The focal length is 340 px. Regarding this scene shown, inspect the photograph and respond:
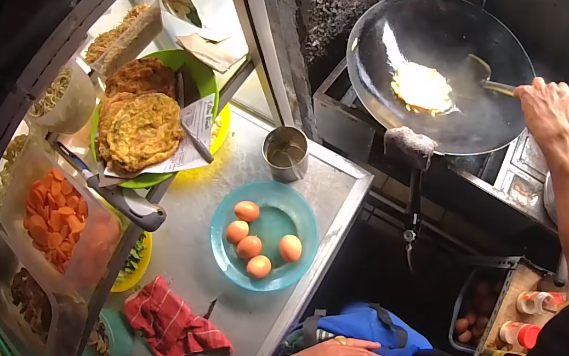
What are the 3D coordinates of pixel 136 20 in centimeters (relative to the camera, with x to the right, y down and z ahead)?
(-26.2, -25.2, 48.2)

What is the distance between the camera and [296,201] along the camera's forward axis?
27.28 inches

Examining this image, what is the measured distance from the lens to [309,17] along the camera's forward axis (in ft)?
2.12

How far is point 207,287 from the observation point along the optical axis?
68.9 cm

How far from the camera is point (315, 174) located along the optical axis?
0.72m

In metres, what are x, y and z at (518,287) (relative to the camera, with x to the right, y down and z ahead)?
(0.522, 0.265, 0.608)

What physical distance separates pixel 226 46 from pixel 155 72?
120 millimetres

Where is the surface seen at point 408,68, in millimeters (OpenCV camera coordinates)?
(315, -286, 796)

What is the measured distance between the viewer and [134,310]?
2.139ft

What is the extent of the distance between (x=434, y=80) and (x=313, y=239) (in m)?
0.52

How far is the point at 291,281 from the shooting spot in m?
0.64

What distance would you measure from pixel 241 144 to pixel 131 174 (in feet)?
1.21

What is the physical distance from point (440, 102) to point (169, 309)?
80.5 cm

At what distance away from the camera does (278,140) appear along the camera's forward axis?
0.70m

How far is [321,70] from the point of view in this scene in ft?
2.67

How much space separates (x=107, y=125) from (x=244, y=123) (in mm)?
380

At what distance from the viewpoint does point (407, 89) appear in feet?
2.57
